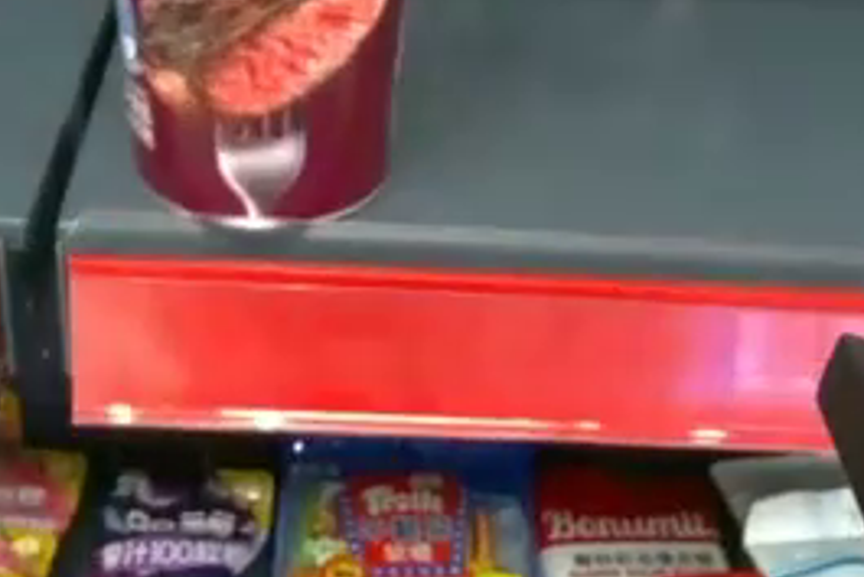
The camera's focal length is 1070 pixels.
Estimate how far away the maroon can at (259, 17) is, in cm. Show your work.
Actual size ~ 5.8 cm
Opposite edges: (122, 17), (399, 17)
Size in the image = 399 - 122 = 277 px
Depth = focal length * actual size / size in the image = 1070 * 5.8 / 277 = 22.4 cm
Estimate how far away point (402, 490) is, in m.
0.658
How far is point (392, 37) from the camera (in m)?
0.229
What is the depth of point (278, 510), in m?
0.673
